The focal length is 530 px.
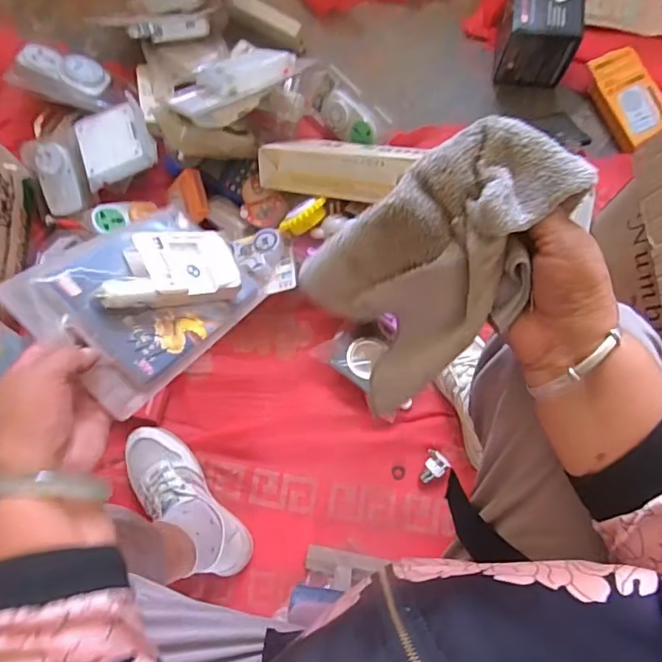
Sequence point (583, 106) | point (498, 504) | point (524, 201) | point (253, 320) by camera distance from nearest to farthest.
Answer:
point (524, 201) → point (498, 504) → point (253, 320) → point (583, 106)

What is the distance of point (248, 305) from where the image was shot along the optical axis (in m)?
0.528

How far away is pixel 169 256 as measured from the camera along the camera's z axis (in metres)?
0.464

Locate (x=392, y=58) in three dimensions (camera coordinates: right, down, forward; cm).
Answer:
(11.0, -46.9, 99.3)

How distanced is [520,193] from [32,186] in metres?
0.807

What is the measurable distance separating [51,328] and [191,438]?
1.400ft

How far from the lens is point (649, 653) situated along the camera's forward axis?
0.657ft

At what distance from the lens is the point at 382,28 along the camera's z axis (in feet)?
3.263

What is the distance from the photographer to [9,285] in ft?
1.281

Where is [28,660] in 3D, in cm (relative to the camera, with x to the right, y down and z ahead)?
(-16.1, 17.6, 27.4)

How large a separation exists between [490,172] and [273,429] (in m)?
0.583

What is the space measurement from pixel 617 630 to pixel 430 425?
0.587 m

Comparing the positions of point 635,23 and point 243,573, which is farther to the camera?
point 635,23

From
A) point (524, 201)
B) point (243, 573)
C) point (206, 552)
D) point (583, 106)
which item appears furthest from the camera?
point (583, 106)

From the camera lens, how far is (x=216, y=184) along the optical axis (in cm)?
87.5

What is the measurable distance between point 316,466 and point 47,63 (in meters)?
0.738

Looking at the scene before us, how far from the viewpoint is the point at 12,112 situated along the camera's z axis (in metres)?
0.953

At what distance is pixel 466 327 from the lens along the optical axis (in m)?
0.344

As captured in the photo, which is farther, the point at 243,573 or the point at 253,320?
the point at 253,320

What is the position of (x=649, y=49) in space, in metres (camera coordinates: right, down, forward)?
(0.584, -0.507, 1.015)

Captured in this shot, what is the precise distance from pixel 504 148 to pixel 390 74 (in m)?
0.762

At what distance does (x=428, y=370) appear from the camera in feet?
1.224

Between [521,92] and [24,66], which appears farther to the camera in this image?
[521,92]
